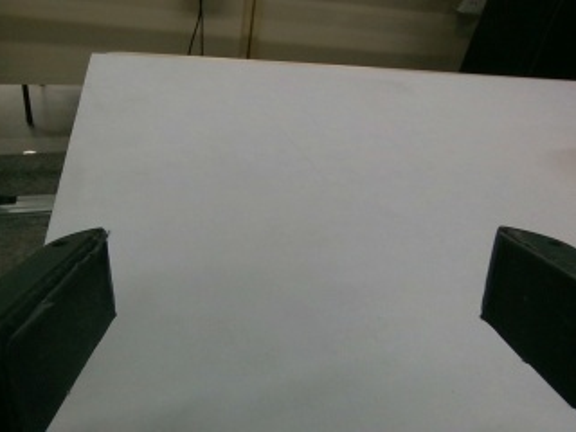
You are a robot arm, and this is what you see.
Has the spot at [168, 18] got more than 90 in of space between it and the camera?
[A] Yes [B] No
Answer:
[B]
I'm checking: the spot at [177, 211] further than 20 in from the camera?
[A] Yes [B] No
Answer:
[B]
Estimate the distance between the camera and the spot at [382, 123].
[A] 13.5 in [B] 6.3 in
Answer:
[A]
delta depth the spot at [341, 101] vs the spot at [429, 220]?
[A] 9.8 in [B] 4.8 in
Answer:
[B]
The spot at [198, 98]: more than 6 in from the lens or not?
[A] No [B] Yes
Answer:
[B]
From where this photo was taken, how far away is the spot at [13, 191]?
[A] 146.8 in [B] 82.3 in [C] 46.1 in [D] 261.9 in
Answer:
[C]
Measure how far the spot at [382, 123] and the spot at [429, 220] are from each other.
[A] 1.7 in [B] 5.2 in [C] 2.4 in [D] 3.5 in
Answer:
[B]
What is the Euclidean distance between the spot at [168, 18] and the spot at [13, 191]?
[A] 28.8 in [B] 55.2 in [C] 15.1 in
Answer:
[A]
